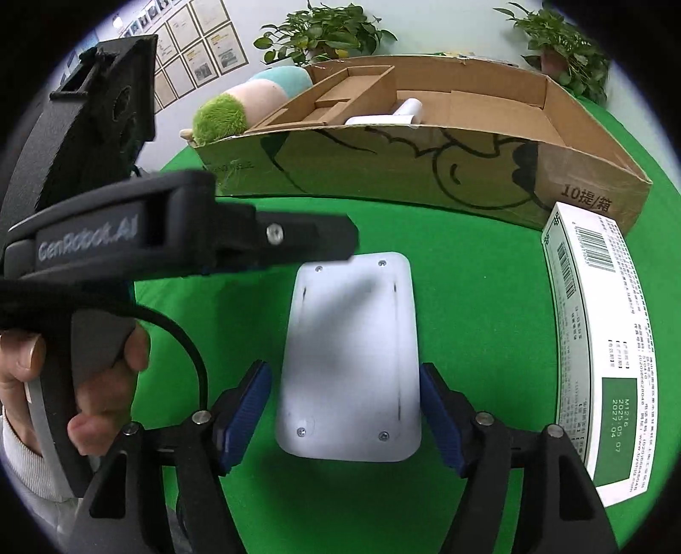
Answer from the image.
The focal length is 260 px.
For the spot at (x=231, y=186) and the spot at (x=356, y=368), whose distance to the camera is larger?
the spot at (x=231, y=186)

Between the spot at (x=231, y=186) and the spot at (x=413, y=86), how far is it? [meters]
0.404 m

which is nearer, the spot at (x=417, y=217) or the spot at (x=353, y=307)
the spot at (x=353, y=307)

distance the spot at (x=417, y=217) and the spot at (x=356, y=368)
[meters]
0.124 m

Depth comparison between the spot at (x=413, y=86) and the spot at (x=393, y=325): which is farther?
the spot at (x=413, y=86)

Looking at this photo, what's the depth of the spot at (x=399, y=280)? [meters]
0.137 m

